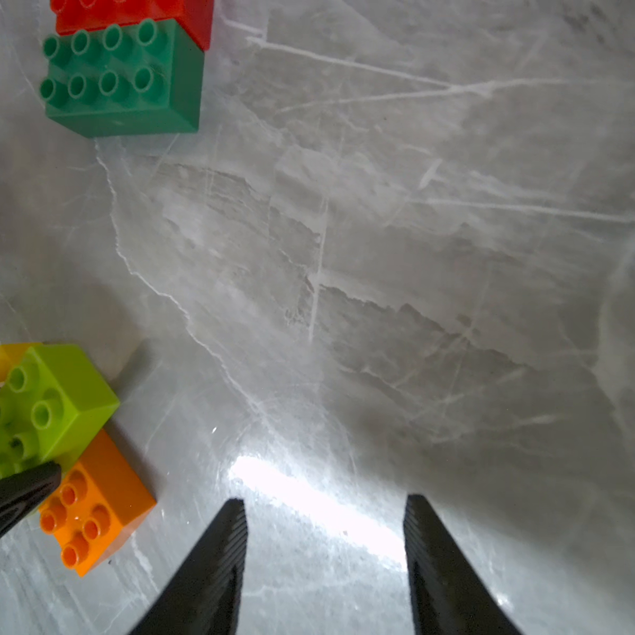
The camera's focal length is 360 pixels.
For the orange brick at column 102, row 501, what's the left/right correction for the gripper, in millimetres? 87 millimetres to the left
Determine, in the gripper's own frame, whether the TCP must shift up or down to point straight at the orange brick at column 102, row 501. Down
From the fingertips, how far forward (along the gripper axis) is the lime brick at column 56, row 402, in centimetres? About 3.5 centimetres
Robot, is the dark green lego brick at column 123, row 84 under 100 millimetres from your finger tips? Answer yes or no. No
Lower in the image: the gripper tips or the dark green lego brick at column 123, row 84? The gripper tips
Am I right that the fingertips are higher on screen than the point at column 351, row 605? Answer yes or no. Yes
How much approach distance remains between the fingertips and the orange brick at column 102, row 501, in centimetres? About 3.4 centimetres
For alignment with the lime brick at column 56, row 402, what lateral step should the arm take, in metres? 0.092 metres to the left
